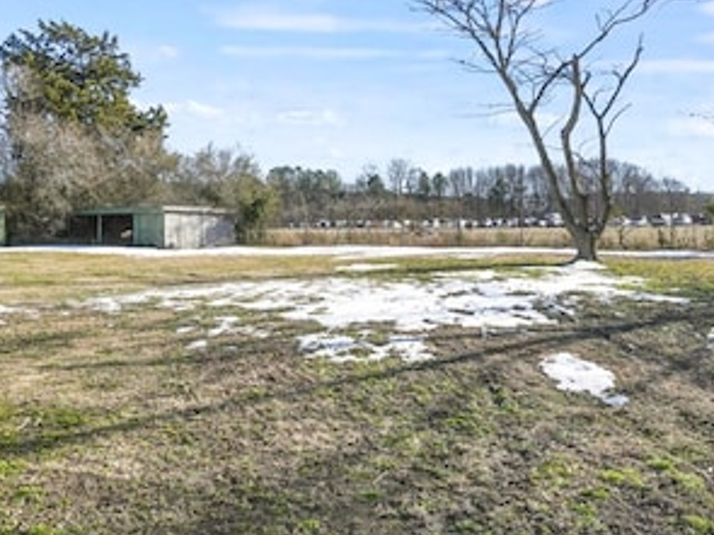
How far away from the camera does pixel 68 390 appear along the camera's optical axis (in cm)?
478

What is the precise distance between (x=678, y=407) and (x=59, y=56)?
35424 mm

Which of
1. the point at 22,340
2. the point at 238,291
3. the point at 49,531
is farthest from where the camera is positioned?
the point at 238,291

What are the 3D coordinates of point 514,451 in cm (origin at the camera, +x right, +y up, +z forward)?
(81, -97, 385)

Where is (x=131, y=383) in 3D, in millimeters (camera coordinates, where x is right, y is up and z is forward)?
(-1650, -841, 4986)

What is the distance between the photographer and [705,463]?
3.77 metres

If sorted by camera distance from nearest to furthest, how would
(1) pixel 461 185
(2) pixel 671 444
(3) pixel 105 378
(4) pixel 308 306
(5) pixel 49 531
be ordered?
(5) pixel 49 531 → (2) pixel 671 444 → (3) pixel 105 378 → (4) pixel 308 306 → (1) pixel 461 185

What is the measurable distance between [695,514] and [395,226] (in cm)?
3355

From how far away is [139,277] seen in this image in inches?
502

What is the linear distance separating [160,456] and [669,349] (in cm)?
444

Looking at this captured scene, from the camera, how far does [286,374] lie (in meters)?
5.23

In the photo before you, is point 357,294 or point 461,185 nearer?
point 357,294

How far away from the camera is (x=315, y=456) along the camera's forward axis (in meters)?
3.69

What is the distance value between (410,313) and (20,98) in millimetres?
28770

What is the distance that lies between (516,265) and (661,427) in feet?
31.4

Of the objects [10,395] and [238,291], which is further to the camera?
[238,291]

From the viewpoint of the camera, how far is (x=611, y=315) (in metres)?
7.58

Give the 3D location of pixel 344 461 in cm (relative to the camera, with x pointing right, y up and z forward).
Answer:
(-8, -98, 364)

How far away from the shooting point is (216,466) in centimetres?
353

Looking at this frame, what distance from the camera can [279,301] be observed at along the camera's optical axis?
340 inches

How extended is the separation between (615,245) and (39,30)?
28.6m

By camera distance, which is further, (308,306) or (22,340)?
(308,306)

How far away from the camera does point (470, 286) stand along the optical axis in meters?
9.88
